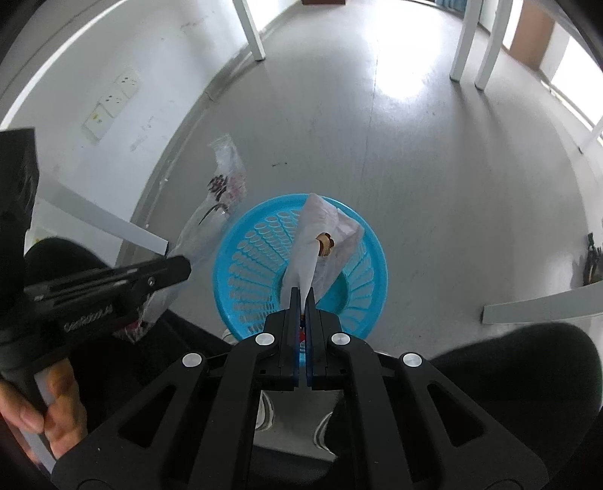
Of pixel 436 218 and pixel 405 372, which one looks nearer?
pixel 405 372

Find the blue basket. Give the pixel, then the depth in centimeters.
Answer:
[268, 254], 48.1 centimeters

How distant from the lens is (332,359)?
7.6 cm

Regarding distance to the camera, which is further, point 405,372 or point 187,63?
point 187,63

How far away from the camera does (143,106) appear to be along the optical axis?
54.0 centimetres

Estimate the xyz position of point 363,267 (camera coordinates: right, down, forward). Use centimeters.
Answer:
(10.6, 4.7, 38.3)

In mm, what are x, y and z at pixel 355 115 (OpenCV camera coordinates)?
(187, -424, 698)

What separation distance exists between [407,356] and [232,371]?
6.0 centimetres

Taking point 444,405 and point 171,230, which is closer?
point 444,405

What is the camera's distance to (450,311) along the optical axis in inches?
18.55

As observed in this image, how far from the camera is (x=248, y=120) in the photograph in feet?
2.519

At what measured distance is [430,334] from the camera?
1.528ft

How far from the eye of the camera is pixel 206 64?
731 mm

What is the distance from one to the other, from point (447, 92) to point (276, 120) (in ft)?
2.431

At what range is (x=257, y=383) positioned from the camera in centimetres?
6.6

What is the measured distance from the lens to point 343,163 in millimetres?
645

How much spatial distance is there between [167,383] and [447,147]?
33.10 inches

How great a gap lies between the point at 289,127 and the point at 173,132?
45.0 cm

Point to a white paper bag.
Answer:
[320, 241]
